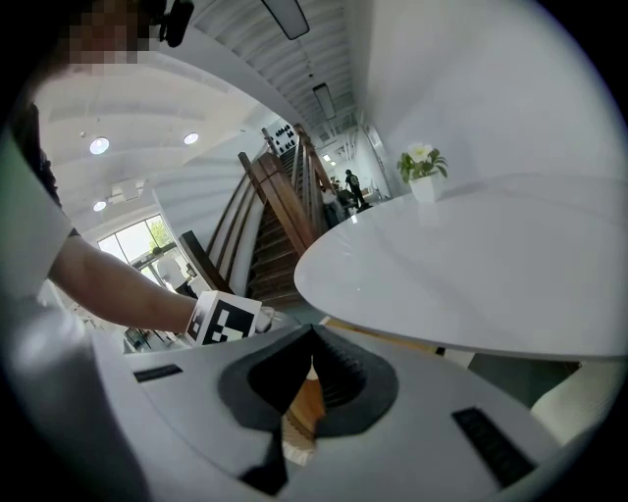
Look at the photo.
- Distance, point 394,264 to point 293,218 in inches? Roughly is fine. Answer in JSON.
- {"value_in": 34}
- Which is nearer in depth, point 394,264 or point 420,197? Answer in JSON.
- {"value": "point 394,264"}
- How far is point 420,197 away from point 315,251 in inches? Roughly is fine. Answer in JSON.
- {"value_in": 12}
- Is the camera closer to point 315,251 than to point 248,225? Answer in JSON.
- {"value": true}
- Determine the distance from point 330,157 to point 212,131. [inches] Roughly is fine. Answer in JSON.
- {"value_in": 175}
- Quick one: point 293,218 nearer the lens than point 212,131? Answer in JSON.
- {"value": true}
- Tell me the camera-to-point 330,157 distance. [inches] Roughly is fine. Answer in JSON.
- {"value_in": 192}
